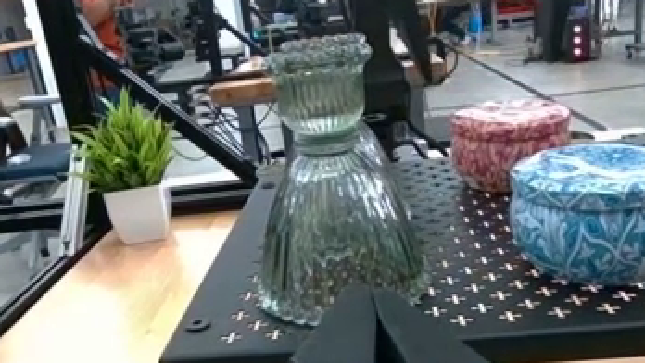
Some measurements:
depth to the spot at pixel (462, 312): 0.20 m.
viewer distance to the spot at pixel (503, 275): 0.22 m.
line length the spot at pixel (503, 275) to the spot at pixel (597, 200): 0.05 m.
